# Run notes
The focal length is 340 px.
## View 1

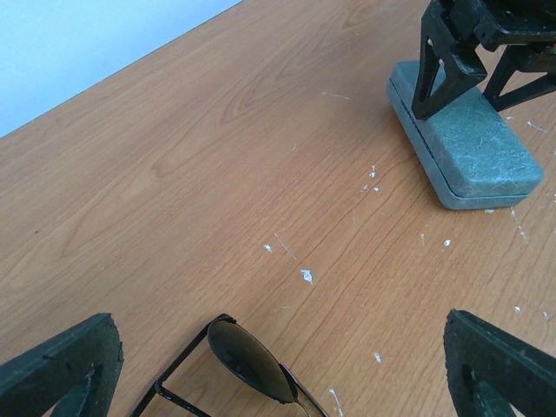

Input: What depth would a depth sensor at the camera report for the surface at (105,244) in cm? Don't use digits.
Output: twenty-eight centimetres
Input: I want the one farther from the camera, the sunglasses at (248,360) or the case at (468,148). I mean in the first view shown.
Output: the case
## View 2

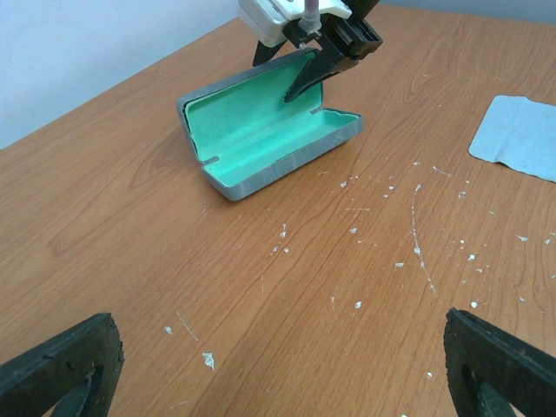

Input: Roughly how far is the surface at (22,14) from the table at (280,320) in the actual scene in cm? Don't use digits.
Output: forty-seven centimetres
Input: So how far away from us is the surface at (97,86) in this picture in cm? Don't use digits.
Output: fifty-two centimetres
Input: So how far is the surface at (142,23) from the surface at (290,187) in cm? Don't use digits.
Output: forty-one centimetres
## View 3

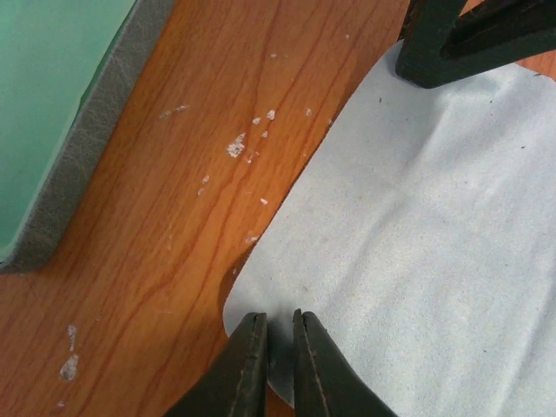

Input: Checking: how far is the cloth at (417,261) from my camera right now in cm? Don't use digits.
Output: ten centimetres
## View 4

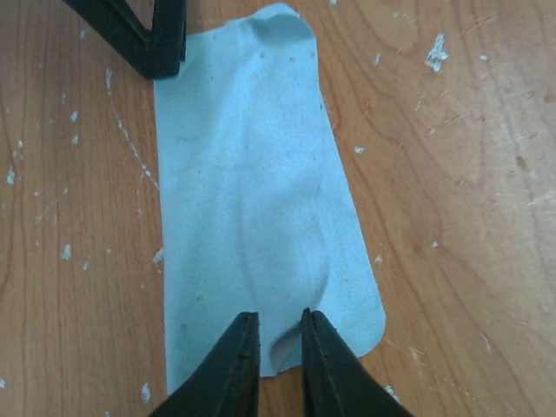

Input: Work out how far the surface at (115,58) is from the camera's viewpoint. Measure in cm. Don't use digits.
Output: sixteen centimetres
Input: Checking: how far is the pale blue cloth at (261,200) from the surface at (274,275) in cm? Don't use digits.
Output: three centimetres
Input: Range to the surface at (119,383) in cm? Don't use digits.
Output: twelve centimetres
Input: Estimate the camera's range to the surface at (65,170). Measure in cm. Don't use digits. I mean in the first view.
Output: thirty-four centimetres
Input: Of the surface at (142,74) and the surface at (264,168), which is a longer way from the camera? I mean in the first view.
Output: the surface at (142,74)
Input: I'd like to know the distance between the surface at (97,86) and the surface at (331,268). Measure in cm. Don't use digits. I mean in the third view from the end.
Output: forty-seven centimetres
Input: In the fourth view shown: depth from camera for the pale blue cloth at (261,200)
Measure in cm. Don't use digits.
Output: twelve centimetres
